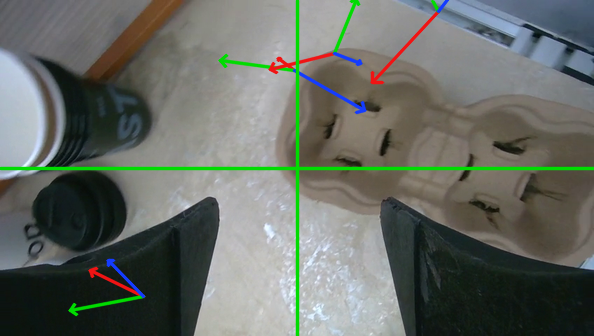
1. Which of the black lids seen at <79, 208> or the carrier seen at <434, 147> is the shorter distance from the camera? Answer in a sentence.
Of the carrier seen at <434, 147> and the black lids seen at <79, 208>, the one nearer the lens is the carrier.
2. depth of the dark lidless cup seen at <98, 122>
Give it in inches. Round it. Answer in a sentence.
The camera is separated from the dark lidless cup seen at <98, 122> by 10 inches.
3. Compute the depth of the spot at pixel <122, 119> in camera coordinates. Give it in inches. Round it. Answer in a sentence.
The camera depth at the spot at pixel <122, 119> is 11 inches.
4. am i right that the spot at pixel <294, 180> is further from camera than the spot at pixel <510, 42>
no
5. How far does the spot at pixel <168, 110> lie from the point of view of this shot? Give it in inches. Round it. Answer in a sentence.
Measured from the camera, the spot at pixel <168, 110> is 13 inches away.
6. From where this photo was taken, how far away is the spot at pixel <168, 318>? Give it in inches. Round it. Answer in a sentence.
The spot at pixel <168, 318> has a depth from the camera of 4 inches.
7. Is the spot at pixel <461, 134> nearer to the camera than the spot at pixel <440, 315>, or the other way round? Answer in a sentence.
Of the spot at pixel <440, 315> and the spot at pixel <461, 134>, the shallower in depth is the spot at pixel <440, 315>.
